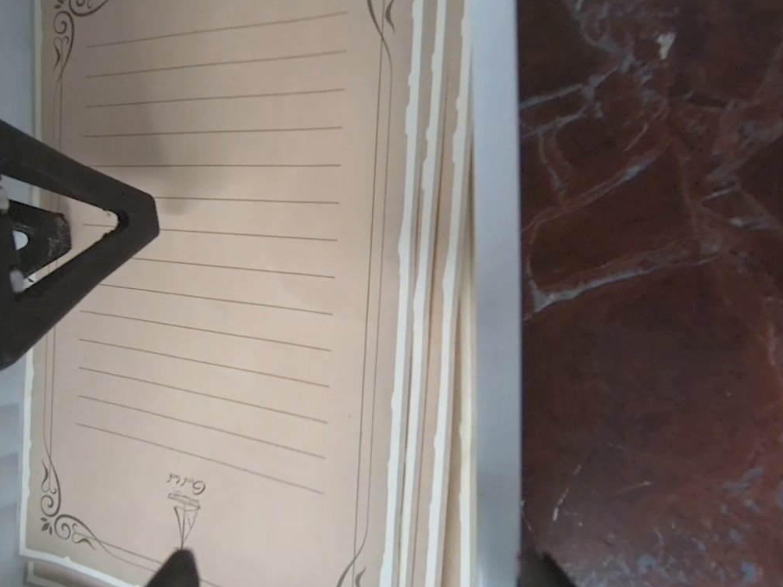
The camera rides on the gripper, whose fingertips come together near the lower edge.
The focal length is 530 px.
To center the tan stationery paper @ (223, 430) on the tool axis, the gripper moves 5.3 cm to the left and 5.6 cm down.
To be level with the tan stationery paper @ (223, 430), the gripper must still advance 9.6 cm.
